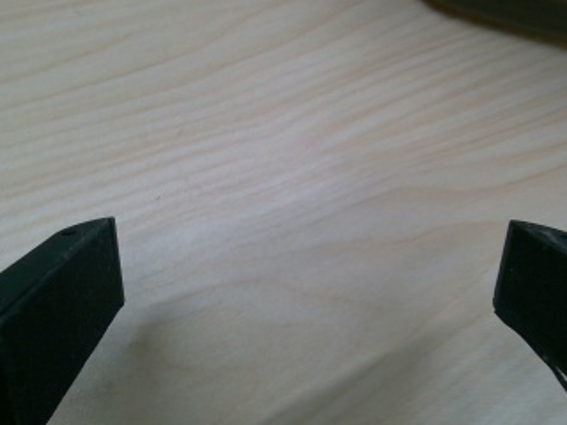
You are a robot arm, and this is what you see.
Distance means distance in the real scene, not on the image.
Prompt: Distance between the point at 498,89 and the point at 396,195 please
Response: 3.0 inches

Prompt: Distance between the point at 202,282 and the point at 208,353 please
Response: 0.8 inches

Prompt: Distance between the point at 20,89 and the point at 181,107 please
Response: 2.4 inches

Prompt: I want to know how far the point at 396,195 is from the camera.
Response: 5.2 inches

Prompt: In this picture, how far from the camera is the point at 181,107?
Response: 5.6 inches

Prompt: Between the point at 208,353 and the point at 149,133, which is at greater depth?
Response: the point at 149,133

